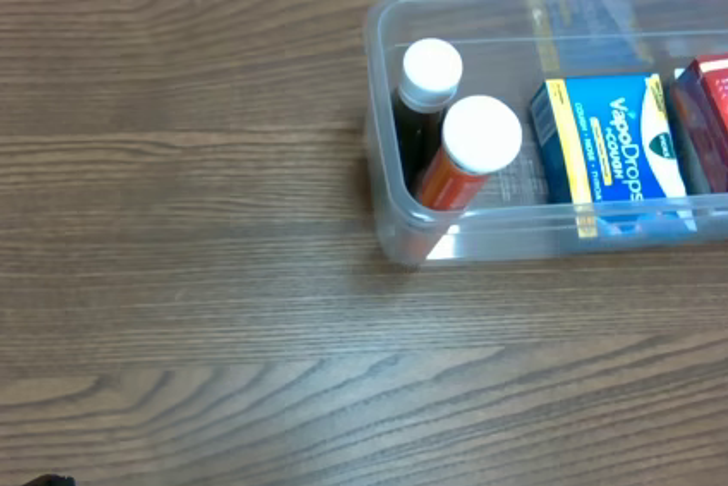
How far is the container at (529,42) from where the picture was taken? Write numbers in words.
Answer: Thirty-three centimetres
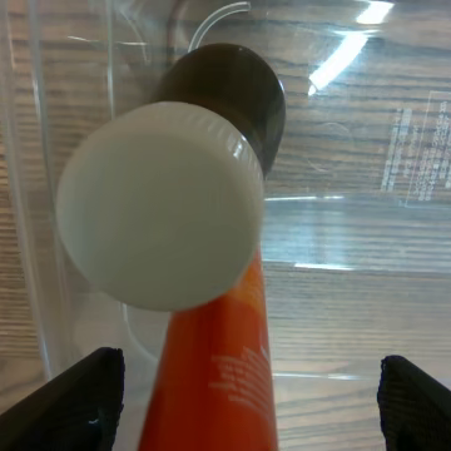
How far is the white ribbed cap from where the picture was taken? Write numbers in words.
Answer: Five centimetres
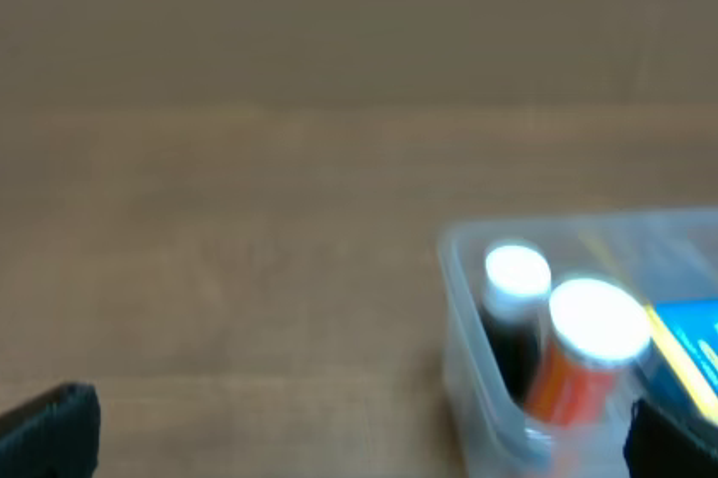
How far is the white ribbed cap at (517,268) from where the picture was taken? Write numbers in words.
Answer: Twenty-five centimetres
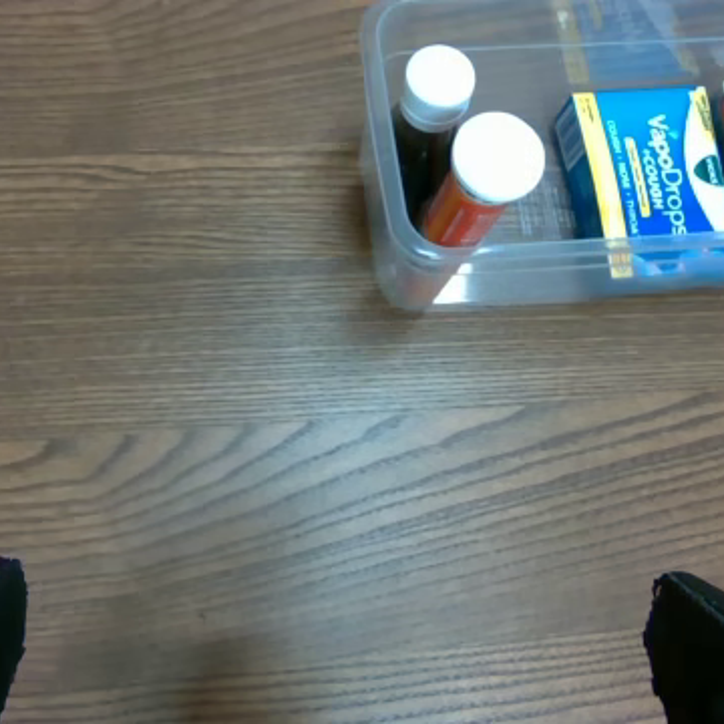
How far is the container at (554,49) from where the picture was taken? Write numbers in words.
Answer: Thirty-three centimetres
